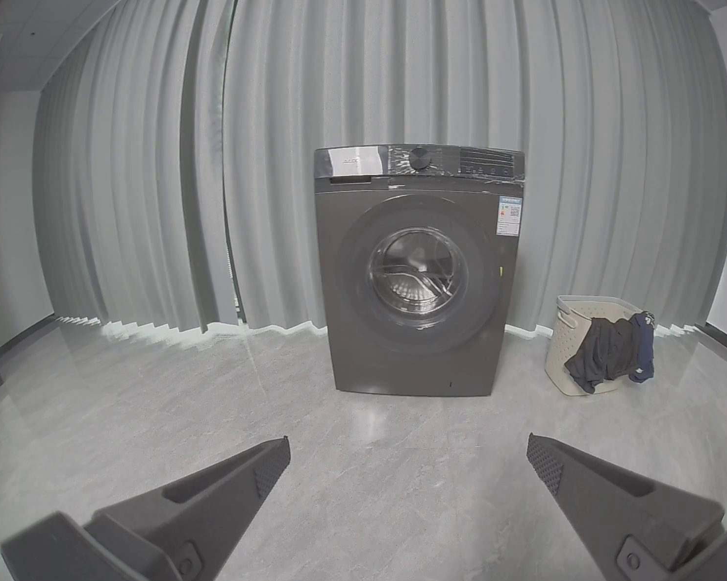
Q1. Give me the depth of the machine at <418, 270>. Use meters. Round it. Number only.
A1. 0.74

Q2. Which lies at a shorter distance from the camera: pixel <609, 169> or pixel <598, 399>?
A2. pixel <598, 399>

Q3. Estimate how far from the lens pixel <321, 504> is. Use meters. Round it. Number only.
A3. 0.53

Q4. Given 0.3 meters, is pixel <344, 164> nearer the camera than that? (Y/N)
A4. N

